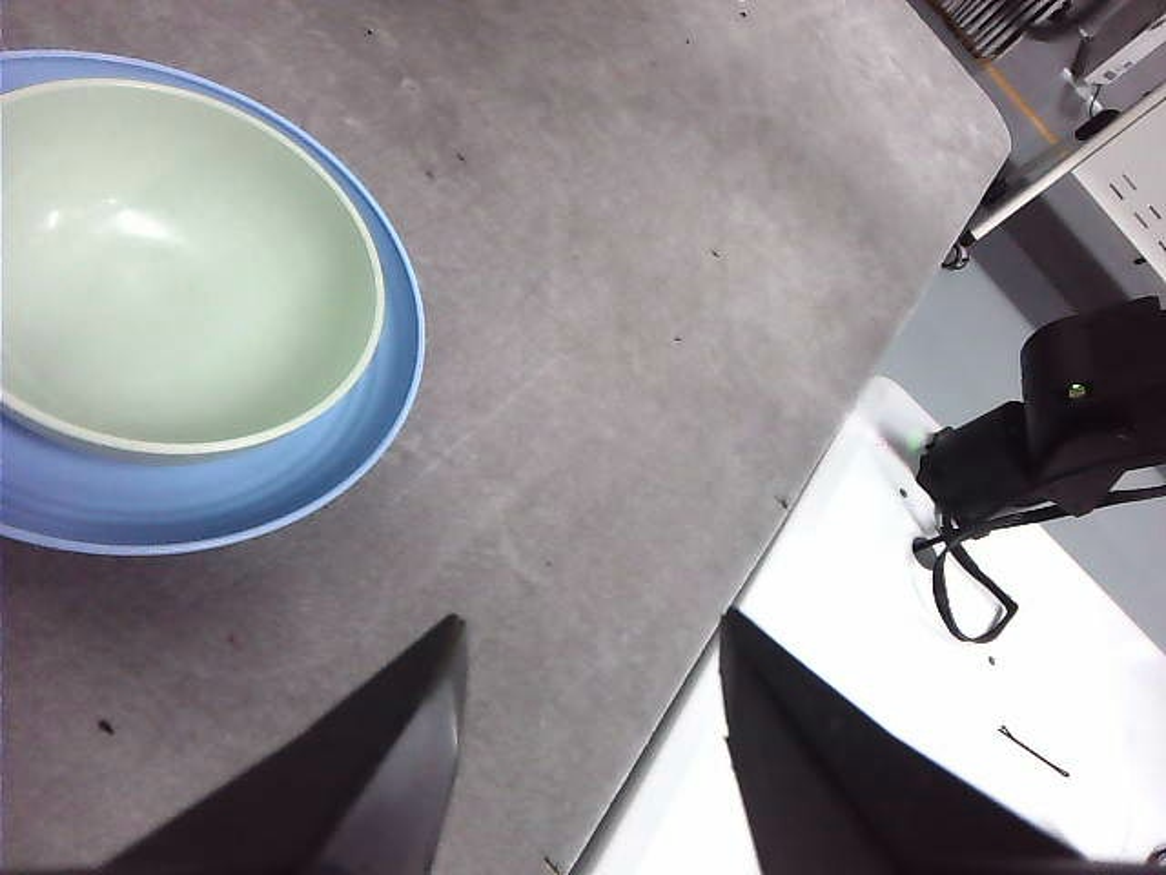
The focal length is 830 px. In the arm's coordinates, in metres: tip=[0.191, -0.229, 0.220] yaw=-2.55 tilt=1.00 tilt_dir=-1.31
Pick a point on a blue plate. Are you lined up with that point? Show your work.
Blue plate: at (66, 496)
Spot straight below the gripper: (326, 820)
Error right in the picture ~ -0.095 m
Error up in the picture ~ 0.069 m
Picture right, in the arm's axes = (cos(yaw), sin(yaw)) = (cos(-2.55), sin(-2.55)) = (-0.830, -0.558)
Picture up, in the arm's axes = (-sin(yaw), cos(yaw)) = (0.558, -0.830)
Move = error right * picture right + error up * picture up = -0.095 * (-0.830, -0.558) + 0.069 * (0.558, -0.830) = (0.117, -0.004) m
Goal = tip + move = (0.191, -0.229) + (0.117, -0.004) = (0.308, -0.233) m
Distance to move = sqrt(0.117**2 + (-0.004)**2) = 0.117 m
Lined up (within 0.02 m)? 0.117 >= 0.02, so no
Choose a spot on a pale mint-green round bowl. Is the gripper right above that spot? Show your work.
Pale mint-green round bowl: at (192, 299)
Spot straight below the gripper: (326, 820)
Error right in the picture ~ -0.082 m
Error up in the picture ~ 0.159 m
Picture right, in the arm's axes = (cos(yaw), sin(yaw)) = (cos(-2.55), sin(-2.55)) = (-0.830, -0.558)
Picture up, in the arm's axes = (-sin(yaw), cos(yaw)) = (0.558, -0.830)
Move = error right * picture right + error up * picture up = -0.082 * (-0.830, -0.558) + 0.159 * (0.558, -0.830) = (0.157, -0.086) m
Goal = tip + move = (0.191, -0.229) + (0.157, -0.086) = (0.348, -0.315) m
Distance to move = sqrt(0.157**2 + (-0.086)**2) = 0.179 m
Lined up (within 0.02 m)? 0.179 >= 0.02, so no
